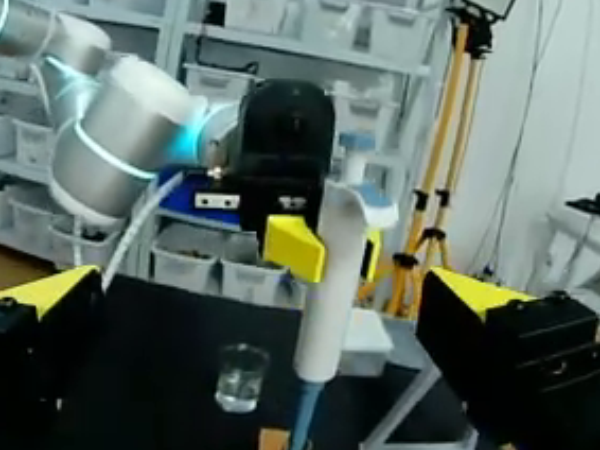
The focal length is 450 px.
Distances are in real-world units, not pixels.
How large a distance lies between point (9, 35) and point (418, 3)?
2.246 meters

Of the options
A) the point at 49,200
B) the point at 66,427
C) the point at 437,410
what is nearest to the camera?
the point at 66,427

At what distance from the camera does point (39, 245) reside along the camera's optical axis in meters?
2.050

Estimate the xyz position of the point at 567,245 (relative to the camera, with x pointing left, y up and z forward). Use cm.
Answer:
(-185.4, -24.4, 274.2)

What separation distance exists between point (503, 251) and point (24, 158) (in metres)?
2.879

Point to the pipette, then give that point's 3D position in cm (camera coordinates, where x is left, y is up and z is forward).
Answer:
[325,304], at (-1.3, -4.2, 23.1)

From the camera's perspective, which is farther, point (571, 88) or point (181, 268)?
point (571, 88)

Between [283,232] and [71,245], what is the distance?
1.939 meters

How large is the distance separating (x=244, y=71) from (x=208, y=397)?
1.642 meters

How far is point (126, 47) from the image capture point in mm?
2156

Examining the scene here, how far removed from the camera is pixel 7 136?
6.424ft

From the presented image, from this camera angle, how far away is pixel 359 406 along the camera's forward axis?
647 mm

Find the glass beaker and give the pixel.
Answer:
(242, 378)

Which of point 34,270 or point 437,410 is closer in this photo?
point 437,410

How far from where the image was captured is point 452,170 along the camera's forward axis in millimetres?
2149

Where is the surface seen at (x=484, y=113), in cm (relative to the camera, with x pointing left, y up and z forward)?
(-110.3, 60.8, 243.6)

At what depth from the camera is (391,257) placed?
2108 millimetres

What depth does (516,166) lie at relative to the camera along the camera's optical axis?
2561 mm

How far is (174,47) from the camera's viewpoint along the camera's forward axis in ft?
5.817
